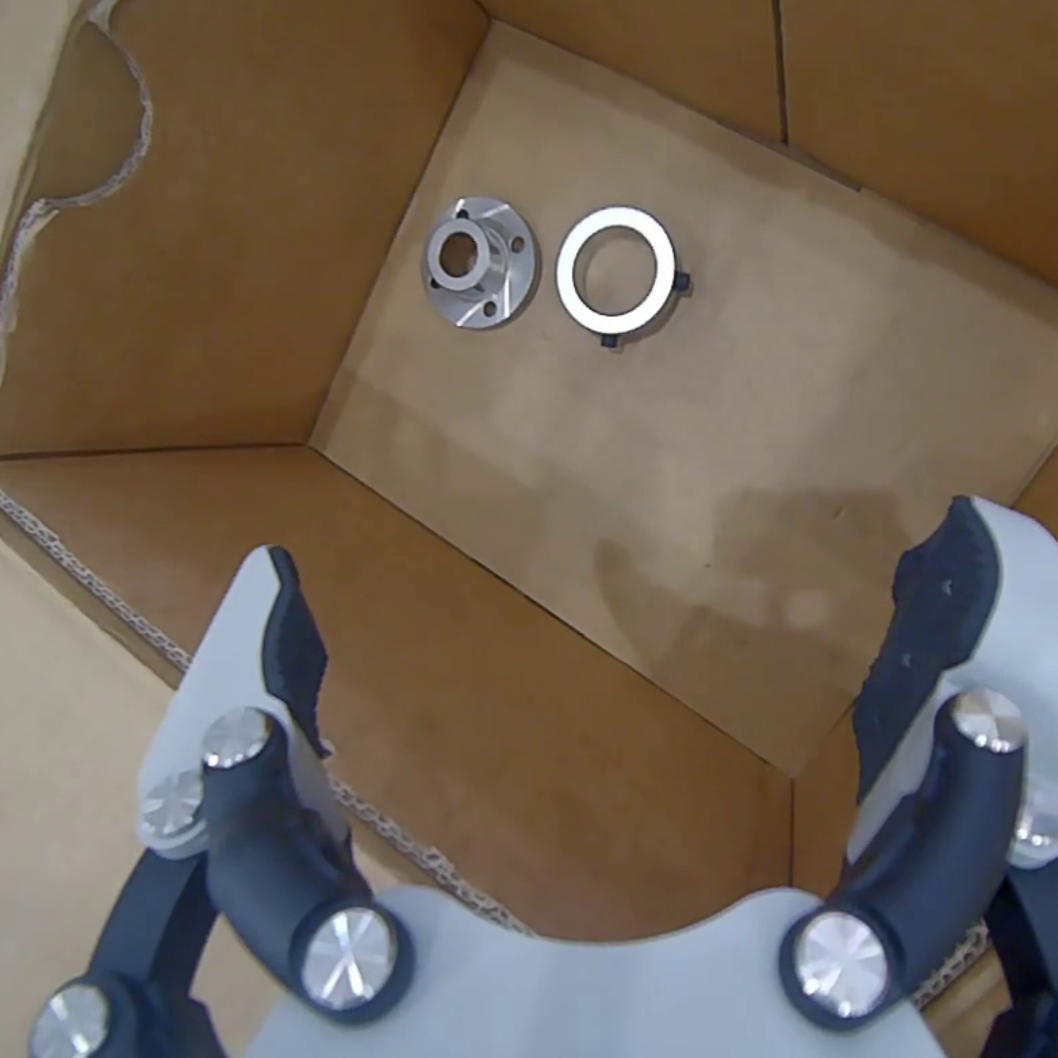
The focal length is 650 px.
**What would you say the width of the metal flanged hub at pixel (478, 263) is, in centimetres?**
4.9 cm

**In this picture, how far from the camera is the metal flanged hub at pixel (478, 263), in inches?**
10.7 in

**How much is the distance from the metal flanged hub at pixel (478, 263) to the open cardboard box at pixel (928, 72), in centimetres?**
18.1 cm

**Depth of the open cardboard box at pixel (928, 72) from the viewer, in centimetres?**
15.6 cm

